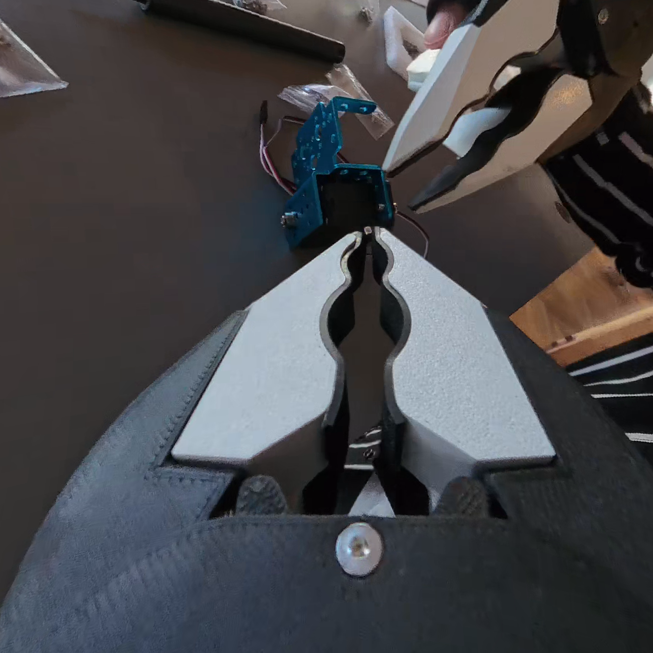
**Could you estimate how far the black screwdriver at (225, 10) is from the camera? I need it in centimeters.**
about 23.0 cm

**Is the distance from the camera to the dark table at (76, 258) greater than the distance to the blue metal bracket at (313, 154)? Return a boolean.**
false

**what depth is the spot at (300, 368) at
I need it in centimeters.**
about 8.4 cm

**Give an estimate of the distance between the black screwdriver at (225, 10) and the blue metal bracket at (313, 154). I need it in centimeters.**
about 12.8 cm

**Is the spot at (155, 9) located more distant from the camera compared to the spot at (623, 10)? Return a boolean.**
true

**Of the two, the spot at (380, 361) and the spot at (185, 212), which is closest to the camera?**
the spot at (185, 212)

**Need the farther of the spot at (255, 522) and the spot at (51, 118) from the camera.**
the spot at (51, 118)

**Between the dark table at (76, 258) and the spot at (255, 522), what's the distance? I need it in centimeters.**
about 13.1 cm

